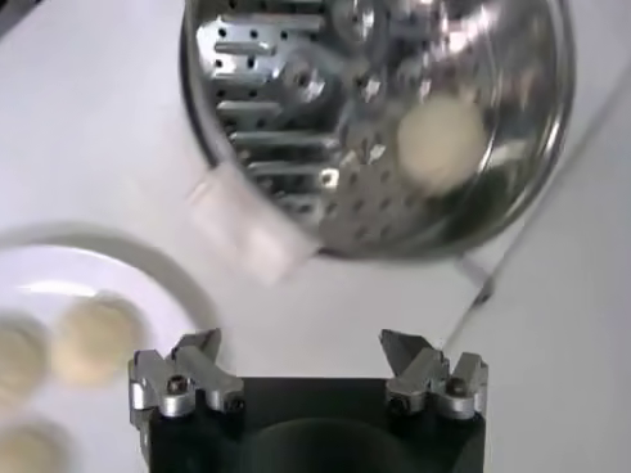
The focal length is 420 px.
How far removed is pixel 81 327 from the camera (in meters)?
0.384

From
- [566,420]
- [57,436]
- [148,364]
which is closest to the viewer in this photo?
[148,364]

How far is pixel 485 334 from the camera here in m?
0.534

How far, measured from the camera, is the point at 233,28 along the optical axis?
12.49 inches

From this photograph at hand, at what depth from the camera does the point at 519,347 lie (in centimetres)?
49.7

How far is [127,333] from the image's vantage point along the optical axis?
39.9 centimetres

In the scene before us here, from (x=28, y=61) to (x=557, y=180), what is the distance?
2.068 feet

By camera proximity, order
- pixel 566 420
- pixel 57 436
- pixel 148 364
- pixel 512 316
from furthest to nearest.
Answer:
pixel 512 316, pixel 566 420, pixel 57 436, pixel 148 364

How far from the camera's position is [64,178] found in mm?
394

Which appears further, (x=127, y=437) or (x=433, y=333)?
(x=433, y=333)

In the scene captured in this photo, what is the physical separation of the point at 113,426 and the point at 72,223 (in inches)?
8.01

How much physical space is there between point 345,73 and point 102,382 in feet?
1.188

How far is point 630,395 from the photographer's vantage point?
1.510 feet

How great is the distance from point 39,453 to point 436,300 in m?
0.452

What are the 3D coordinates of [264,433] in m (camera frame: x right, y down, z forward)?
(-0.016, 0.062, 0.130)

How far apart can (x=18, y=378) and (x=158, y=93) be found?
0.308 m

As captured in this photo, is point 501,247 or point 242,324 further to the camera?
point 501,247

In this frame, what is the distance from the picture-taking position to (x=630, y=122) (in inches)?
21.14

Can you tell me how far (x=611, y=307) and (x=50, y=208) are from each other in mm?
594

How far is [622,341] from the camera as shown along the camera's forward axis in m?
0.470

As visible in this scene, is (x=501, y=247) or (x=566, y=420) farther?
(x=501, y=247)

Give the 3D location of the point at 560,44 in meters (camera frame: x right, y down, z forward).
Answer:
(0.186, -0.146, 0.335)

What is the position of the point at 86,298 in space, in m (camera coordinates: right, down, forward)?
(-0.218, 0.059, 0.384)
